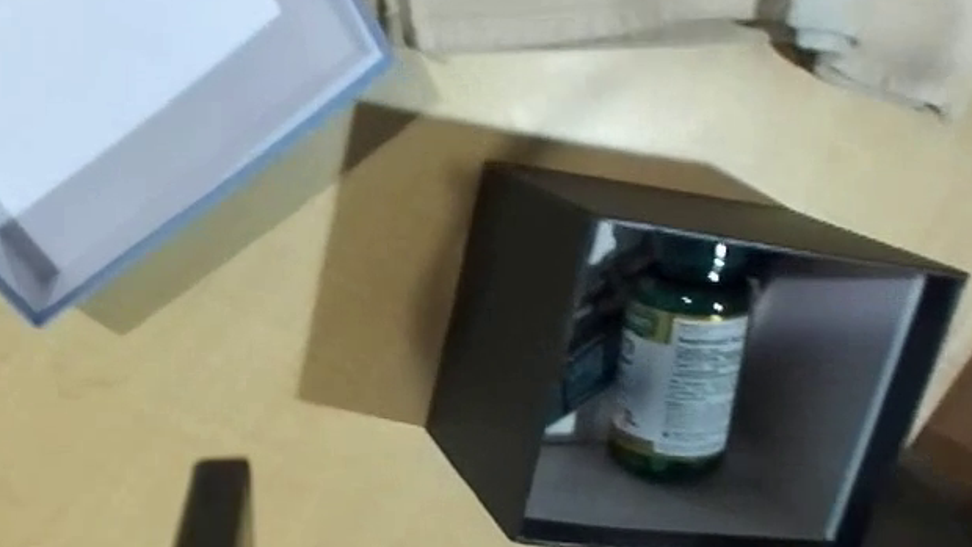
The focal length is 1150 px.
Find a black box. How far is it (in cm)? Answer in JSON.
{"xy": [852, 314], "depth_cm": 47.7}
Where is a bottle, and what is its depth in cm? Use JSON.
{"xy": [692, 293], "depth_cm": 47.2}
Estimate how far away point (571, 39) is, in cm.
45.2
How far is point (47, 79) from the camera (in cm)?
42.2
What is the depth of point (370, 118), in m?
0.459
